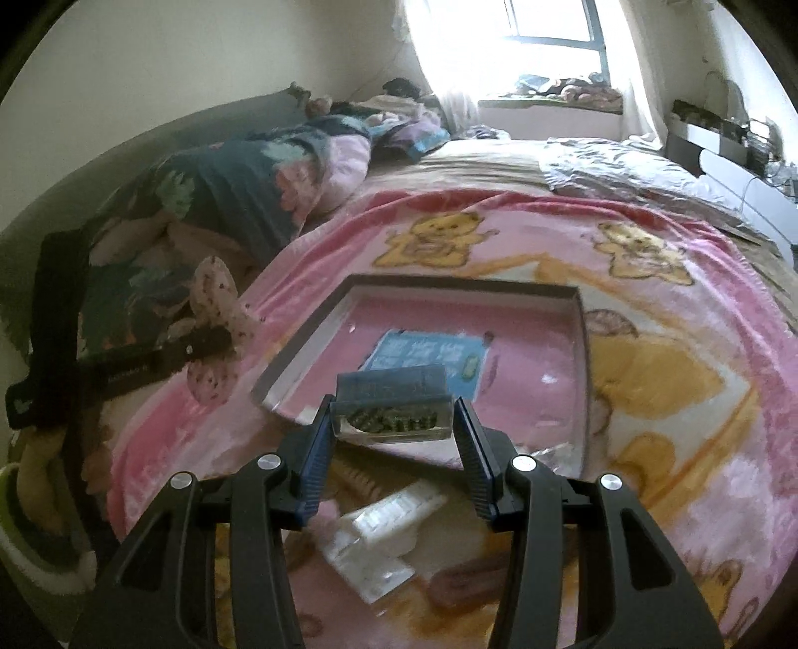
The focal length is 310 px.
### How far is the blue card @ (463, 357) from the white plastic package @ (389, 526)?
The distance is about 18.7 centimeters.

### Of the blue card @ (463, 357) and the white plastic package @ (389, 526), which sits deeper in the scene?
Probably the blue card.

